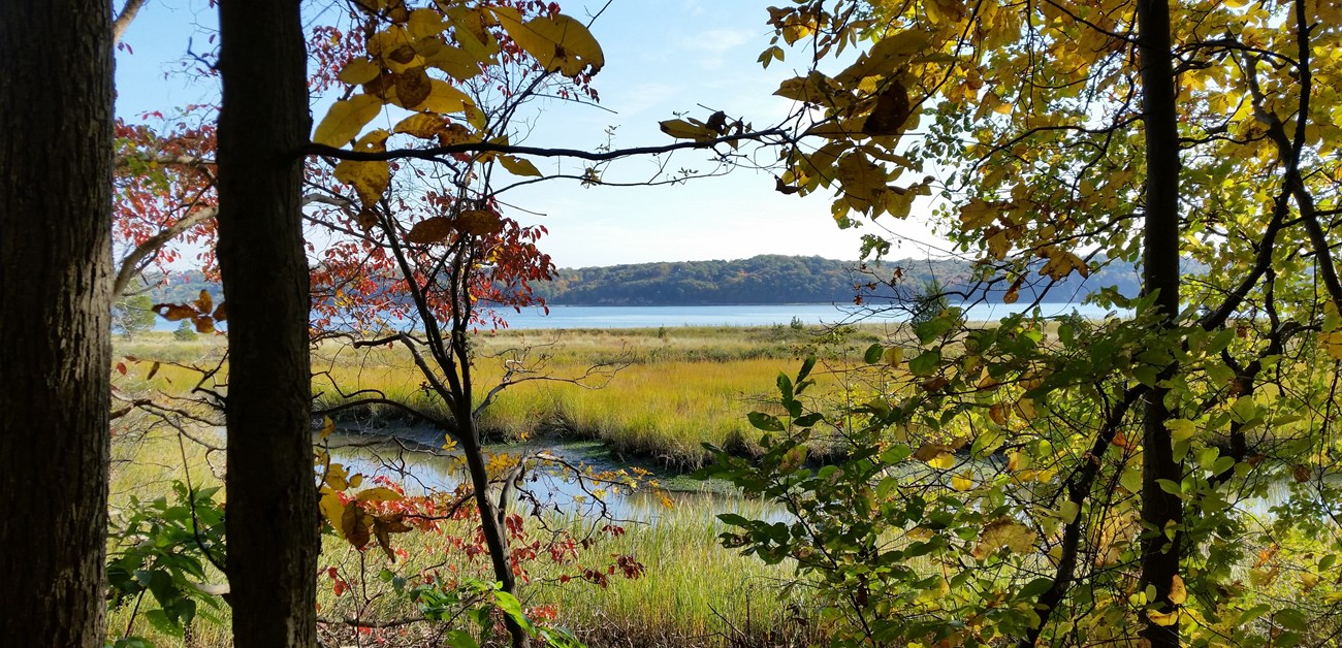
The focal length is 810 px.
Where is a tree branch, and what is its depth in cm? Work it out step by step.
Location: (529, 149)
Opposite edges: (295, 153), (787, 137)
Apparent size = √((787 − 295)² + (153 − 137)²) = 492 px
Real size ≈ 140.0 cm
Distance = focal length × real size ÷ apparent size = 810 × 140.0 ÷ 492 = 230.5 cm
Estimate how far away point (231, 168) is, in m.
2.348
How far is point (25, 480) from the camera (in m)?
2.355
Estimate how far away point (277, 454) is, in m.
2.344
